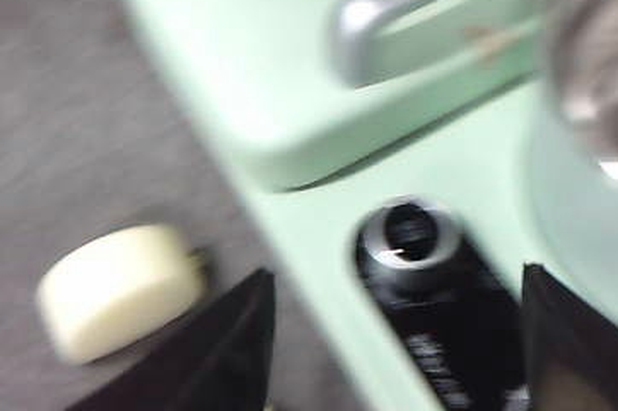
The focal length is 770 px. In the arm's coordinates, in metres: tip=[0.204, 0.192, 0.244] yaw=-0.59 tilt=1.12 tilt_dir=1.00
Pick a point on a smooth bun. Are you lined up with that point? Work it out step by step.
Smooth bun: pixel (122, 290)
Where the gripper would land, going straight down: below the image
Gap right in the image ≈ -0.119 m
Gap up in the image ≈ 0.101 m
Image right, in the arm's axes = (cos(yaw), sin(yaw)) = (cos(-0.59), sin(-0.59)) = (0.831, -0.556)
Image up, in the arm's axes = (-sin(yaw), cos(yaw)) = (0.556, 0.831)
Move = gap right × image right + gap up × image up = -0.119 × (0.831, -0.556) + 0.101 × (0.556, 0.831) = (-0.043, 0.150) m
Target = tip + move = (0.204, 0.192) + (-0.043, 0.150) = (0.161, 0.342) m
Distance to move = √((-0.043)² + 0.150²) = 0.156 m
Lined up (within 0.02 m)? 0.156 ≥ 0.02, so no
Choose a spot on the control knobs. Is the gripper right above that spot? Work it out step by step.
Control knobs: pixel (412, 239)
Where the gripper would land, going straight down: below the image
Gap right in the image ≈ 0.002 m
Gap up in the image ≈ 0.100 m
Image right, in the arm's axes = (cos(yaw), sin(yaw)) = (cos(-0.59), sin(-0.59)) = (0.831, -0.556)
Image up, in the arm's axes = (-sin(yaw), cos(yaw)) = (0.556, 0.831)
Move = gap right × image right + gap up × image up = 0.002 × (0.831, -0.556) + 0.100 × (0.556, 0.831) = (0.057, 0.082) m
Target = tip + move = (0.204, 0.192) + (0.057, 0.082) = (0.261, 0.274) m
Distance to move = √(0.057² + 0.082²) = 0.100 m
Lined up (within 0.02 m)? 0.100 ≥ 0.02, so no
